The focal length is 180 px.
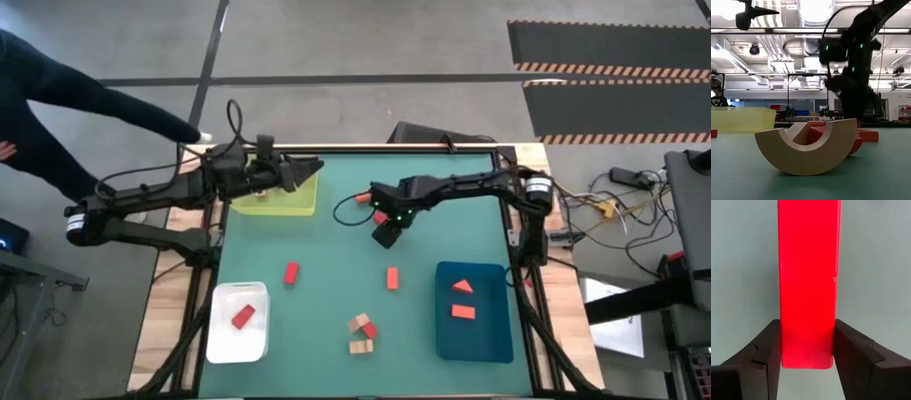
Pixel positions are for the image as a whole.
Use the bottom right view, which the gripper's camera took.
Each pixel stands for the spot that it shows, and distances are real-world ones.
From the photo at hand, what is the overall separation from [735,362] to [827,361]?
54mm

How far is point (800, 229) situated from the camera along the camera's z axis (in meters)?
0.083

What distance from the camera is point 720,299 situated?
133 millimetres

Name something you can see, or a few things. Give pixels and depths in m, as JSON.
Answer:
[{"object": "bright red bar", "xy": [807, 277], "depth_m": 0.088}]

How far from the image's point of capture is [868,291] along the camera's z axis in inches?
5.18

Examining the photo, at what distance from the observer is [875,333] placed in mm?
138

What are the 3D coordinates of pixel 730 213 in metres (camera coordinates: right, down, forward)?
(-0.057, -0.061, 0.121)

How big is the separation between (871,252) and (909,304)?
0.150 ft

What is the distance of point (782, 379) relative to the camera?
0.480ft

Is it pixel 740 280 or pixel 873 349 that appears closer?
pixel 873 349

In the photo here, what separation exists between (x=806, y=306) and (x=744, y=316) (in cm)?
6.6

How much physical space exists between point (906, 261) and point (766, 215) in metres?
0.100

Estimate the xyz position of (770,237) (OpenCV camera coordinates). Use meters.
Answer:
(-0.028, -0.043, 0.124)

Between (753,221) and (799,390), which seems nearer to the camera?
(753,221)

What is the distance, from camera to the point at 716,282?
0.427 feet

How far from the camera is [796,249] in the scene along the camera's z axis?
0.280ft

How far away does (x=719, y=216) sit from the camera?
0.397ft

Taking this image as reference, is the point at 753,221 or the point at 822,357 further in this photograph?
the point at 753,221
